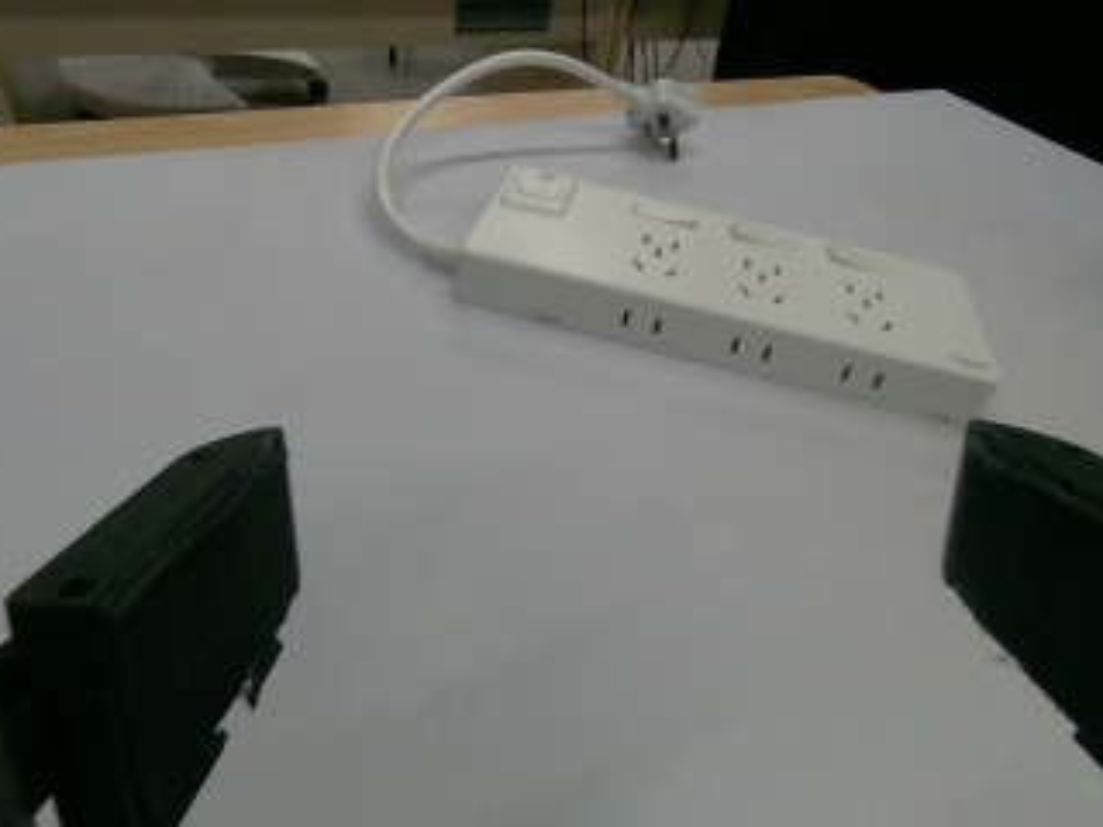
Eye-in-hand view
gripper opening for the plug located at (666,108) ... 4 cm
